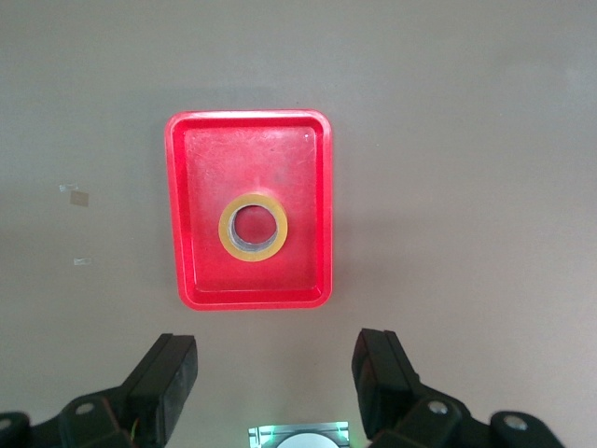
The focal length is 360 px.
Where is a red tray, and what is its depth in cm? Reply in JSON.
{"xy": [257, 163], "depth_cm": 60.9}
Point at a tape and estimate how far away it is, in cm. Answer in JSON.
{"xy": [241, 249], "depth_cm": 59.7}
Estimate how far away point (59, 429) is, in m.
0.138
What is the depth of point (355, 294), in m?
0.660
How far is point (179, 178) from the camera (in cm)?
59.2
